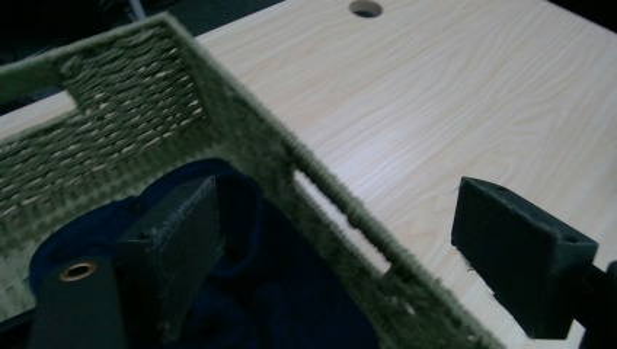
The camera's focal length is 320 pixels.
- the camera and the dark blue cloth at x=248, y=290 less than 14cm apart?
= No
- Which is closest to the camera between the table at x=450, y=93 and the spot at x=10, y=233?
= spot at x=10, y=233
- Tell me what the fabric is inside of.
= The fabric is inside the woven basket.
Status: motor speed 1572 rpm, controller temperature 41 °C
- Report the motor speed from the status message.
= The motor speed is 1572 rpm.
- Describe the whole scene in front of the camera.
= A green woven basket with handle openings sits on a pale wood-grain table, with dark blue fabric inside it. Two dark gripper fingers reach in from the bottom and right, one on each side of the basket's wall. The area beyond the table is dark.
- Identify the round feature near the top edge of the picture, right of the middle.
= It is a round hole in the tabletop.
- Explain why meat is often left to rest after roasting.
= Resting lets the juices settle back through the meat, so less runs out when it is cut.
